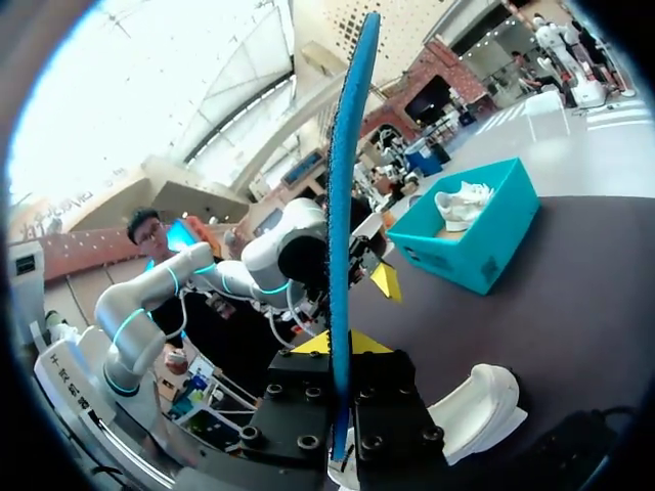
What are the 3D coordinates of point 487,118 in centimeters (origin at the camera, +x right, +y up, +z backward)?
(408.6, 376.3, -417.5)

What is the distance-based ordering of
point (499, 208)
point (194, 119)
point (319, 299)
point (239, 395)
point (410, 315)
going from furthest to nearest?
point (194, 119)
point (239, 395)
point (410, 315)
point (499, 208)
point (319, 299)

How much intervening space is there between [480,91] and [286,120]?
243.49 inches

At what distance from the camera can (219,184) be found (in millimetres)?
6432

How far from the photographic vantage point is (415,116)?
526.7 cm

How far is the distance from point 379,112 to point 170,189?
21.483 ft

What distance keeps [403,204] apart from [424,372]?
4.197 m

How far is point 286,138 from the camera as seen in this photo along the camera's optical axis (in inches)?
253.00

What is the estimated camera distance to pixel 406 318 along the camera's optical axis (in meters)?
0.502

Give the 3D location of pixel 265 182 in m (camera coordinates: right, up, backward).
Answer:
(-2.710, 2.416, -6.958)

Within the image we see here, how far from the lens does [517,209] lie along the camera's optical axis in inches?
13.54

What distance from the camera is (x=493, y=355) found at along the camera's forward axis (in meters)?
0.249

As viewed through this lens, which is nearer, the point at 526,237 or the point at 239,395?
the point at 526,237

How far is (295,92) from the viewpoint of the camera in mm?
5858

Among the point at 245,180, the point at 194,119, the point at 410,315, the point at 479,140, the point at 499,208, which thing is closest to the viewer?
the point at 499,208

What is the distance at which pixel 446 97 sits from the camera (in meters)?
4.584

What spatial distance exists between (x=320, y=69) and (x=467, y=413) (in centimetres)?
805.1

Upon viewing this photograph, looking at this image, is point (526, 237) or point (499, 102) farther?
point (499, 102)

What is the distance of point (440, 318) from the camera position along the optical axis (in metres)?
0.413

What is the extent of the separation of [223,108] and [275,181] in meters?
3.282

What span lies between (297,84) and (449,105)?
5072 millimetres

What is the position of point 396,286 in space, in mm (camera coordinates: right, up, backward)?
(55, -37, -216)

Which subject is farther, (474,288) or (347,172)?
(474,288)
